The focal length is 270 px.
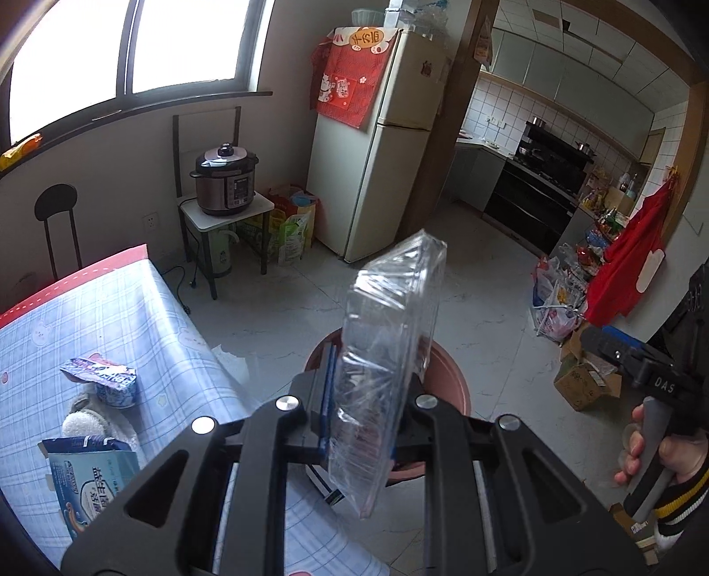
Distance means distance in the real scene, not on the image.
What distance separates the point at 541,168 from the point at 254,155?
2.942m

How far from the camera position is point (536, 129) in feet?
7.355

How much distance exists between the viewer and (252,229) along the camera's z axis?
56.84 inches

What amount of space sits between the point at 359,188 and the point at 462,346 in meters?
1.018

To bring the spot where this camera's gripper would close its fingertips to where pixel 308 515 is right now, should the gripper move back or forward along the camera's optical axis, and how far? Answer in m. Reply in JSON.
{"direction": "forward", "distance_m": 0.051}

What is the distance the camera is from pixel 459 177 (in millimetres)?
2701

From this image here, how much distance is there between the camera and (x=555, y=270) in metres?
1.878

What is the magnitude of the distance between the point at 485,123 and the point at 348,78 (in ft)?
8.373

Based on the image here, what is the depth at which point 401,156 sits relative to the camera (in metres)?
1.361

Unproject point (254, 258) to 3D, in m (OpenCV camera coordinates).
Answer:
(-0.604, -0.161, 1.555)

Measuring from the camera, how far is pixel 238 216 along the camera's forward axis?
3.575 feet

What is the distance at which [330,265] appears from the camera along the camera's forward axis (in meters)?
1.657

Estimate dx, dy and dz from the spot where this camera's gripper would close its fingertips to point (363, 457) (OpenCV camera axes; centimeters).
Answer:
(0.3, 2.7, -4.8)

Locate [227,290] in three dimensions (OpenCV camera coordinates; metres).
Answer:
(-0.673, 0.031, 1.334)

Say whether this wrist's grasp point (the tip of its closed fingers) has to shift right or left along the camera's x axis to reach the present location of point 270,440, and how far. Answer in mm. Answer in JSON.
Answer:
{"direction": "left", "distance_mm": 22}

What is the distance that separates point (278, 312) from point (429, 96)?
1394mm

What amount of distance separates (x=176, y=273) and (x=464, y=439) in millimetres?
1647

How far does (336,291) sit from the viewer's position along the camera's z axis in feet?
4.953

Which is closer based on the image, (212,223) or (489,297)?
(212,223)

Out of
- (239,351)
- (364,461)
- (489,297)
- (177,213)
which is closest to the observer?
(364,461)

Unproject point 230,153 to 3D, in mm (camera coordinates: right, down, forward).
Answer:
(-519, -547, 957)

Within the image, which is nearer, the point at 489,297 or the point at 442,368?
the point at 442,368

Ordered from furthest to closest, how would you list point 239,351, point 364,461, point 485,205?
1. point 485,205
2. point 239,351
3. point 364,461

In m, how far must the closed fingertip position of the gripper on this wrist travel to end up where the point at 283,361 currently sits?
1.085

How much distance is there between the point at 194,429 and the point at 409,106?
1459mm

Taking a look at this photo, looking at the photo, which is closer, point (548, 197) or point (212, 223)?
point (212, 223)

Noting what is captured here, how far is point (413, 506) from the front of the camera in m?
0.753
